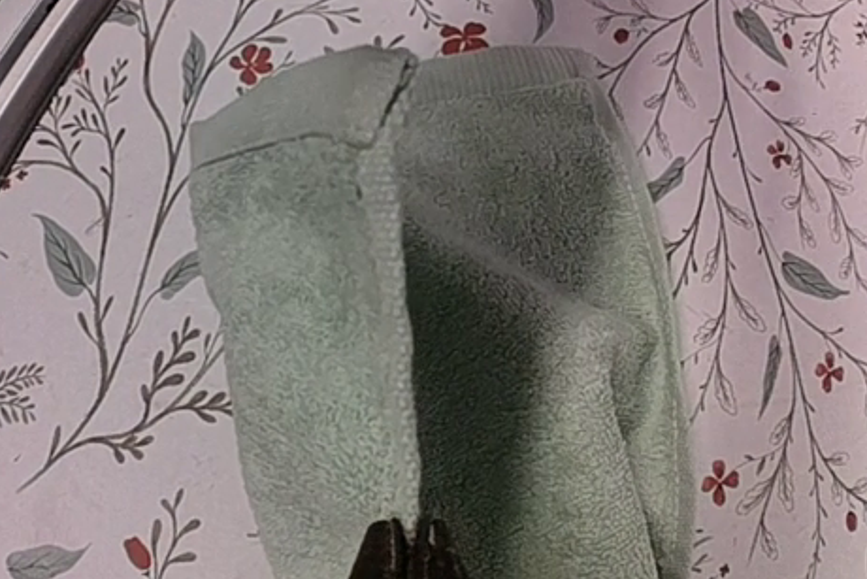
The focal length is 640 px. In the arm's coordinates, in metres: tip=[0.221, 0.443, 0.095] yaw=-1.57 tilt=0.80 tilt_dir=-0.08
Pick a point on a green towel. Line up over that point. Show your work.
Green towel: at (432, 259)
Going straight down, the gripper lands at: (383, 501)
Gap right in the image ≈ 0.015 m
Gap up in the image ≈ 0.071 m
Image right, in the arm's axes = (cos(yaw), sin(yaw)) = (cos(-1.57), sin(-1.57)) = (0.001, -1.000)
Image up, in the arm's axes = (-sin(yaw), cos(yaw)) = (1.000, 0.001)
Move = gap right * image right + gap up * image up = 0.015 * (0.001, -1.000) + 0.071 * (1.000, 0.001) = (0.071, -0.015) m
Target = tip + move = (0.221, 0.443) + (0.071, -0.015) = (0.292, 0.428) m
Distance to move = sqrt(0.071^2 + (-0.015)^2) = 0.073 m
Lined up already (within 0.02 m)? 0.073 >= 0.02, so no
